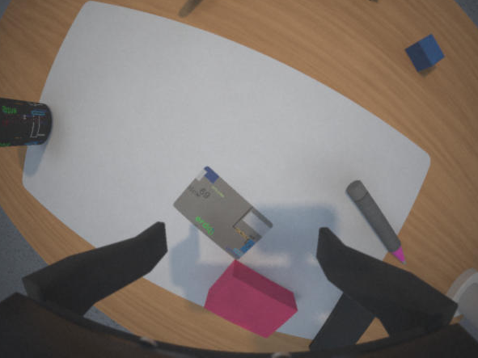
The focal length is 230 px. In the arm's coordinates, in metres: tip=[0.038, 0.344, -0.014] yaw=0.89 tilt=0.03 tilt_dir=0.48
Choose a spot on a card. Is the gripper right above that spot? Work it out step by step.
Card: pixel (222, 213)
Going straight down, the gripper lands at: (244, 211)
Gap right in the image ≈ -0.021 m
Gap up in the image ≈ -0.003 m
Image right, in the arm's axes = (cos(yaw), sin(yaw)) = (cos(0.89), sin(0.89)) = (0.629, 0.777)
Image up, in the arm's axes = (-sin(yaw), cos(yaw)) = (-0.777, 0.629)
Move = gap right × image right + gap up × image up = -0.021 × (0.629, 0.777) + (-0.003) × (-0.777, 0.629) = (-0.011, -0.018) m
New position = tip + move = (0.038, 0.344) + (-0.011, -0.018) = (0.027, 0.326) m
Length of the move = √((-0.011)² + (-0.018)²) = 0.021 m
Lined up (within 0.02 m)? 0.021 ≥ 0.02, so no
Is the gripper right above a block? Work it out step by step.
Block: pixel (251, 300)
Going straight down, the gripper lands at: (244, 211)
Gap right in the image ≈ 0.009 m
Gap up in the image ≈ -0.081 m
Image right, in the arm's axes = (cos(yaw), sin(yaw)) = (cos(0.89), sin(0.89)) = (0.629, 0.777)
Image up, in the arm's axes = (-sin(yaw), cos(yaw)) = (-0.777, 0.629)
Move = gap right × image right + gap up × image up = 0.009 × (0.629, 0.777) + (-0.081) × (-0.777, 0.629) = (0.069, -0.044) m
New position = tip + move = (0.038, 0.344) + (0.069, -0.044) = (0.107, 0.300) m
Length of the move = √(0.069² + (-0.044)²) = 0.082 m
Lined up (within 0.02 m)? 0.082 ≥ 0.02, so no
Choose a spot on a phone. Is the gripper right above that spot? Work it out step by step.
Phone: pixel (342, 325)
Going straight down, the gripper lands at: (244, 211)
Gap right in the image ≈ 0.123 m
Gap up in the image ≈ -0.154 m
Image right, in the arm's axes = (cos(yaw), sin(yaw)) = (cos(0.89), sin(0.89)) = (0.629, 0.777)
Image up, in the arm's axes = (-sin(yaw), cos(yaw)) = (-0.777, 0.629)
Move = gap right × image right + gap up × image up = 0.123 × (0.629, 0.777) + (-0.154) × (-0.777, 0.629) = (0.197, -0.001) m
New position = tip + move = (0.038, 0.344) + (0.197, -0.001) = (0.235, 0.343) m
Length of the move = √(0.197² + (-0.001)²) = 0.197 m
Lined up (within 0.02 m)? 0.197 ≥ 0.02, so no
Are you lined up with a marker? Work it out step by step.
Marker: pixel (375, 218)
Going straight down, the gripper lands at: (244, 211)
Gap right in the image ≈ 0.128 m
Gap up in the image ≈ -0.004 m
Image right, in the arm's axes = (cos(yaw), sin(yaw)) = (cos(0.89), sin(0.89)) = (0.629, 0.777)
Image up, in the arm's axes = (-sin(yaw), cos(yaw)) = (-0.777, 0.629)
Move = gap right × image right + gap up × image up = 0.128 × (0.629, 0.777) + (-0.004) × (-0.777, 0.629) = (0.084, 0.097) m
New position = tip + move = (0.038, 0.344) + (0.084, 0.097) = (0.122, 0.441) m
Length of the move = √(0.084² + 0.097²) = 0.128 m
Lined up (within 0.02 m)? 0.128 ≥ 0.02, so no
